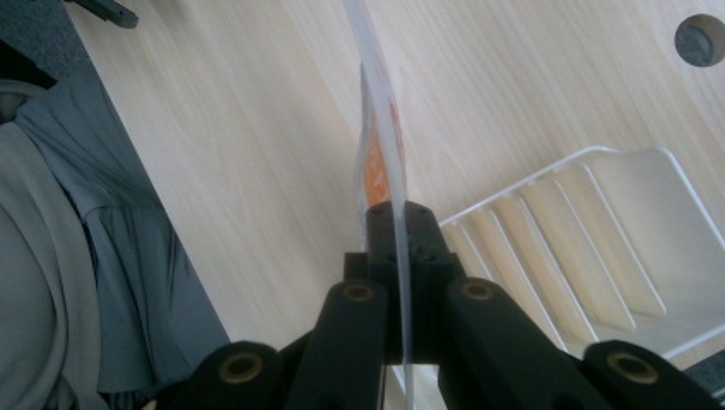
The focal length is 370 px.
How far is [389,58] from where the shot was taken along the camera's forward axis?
347 millimetres

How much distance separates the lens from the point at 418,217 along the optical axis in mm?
106

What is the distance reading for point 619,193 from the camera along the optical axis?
296 mm

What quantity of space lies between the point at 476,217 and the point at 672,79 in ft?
0.72

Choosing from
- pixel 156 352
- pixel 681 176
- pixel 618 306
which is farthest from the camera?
pixel 156 352

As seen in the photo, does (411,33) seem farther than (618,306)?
Yes

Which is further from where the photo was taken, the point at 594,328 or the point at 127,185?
the point at 127,185

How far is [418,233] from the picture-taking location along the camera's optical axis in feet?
0.31

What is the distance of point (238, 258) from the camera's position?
1.126 feet

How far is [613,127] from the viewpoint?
0.33m

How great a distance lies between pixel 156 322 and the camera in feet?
1.33

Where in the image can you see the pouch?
(380, 146)

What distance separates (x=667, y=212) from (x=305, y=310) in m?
0.29

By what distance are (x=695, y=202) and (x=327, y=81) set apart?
296 millimetres

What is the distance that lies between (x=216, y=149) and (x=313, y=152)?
9.3 cm

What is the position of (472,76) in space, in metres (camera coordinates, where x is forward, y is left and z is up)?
(0.341, -0.102, 0.119)

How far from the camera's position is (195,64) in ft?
1.17

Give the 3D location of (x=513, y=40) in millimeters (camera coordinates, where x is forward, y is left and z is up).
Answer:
(341, -140, 152)
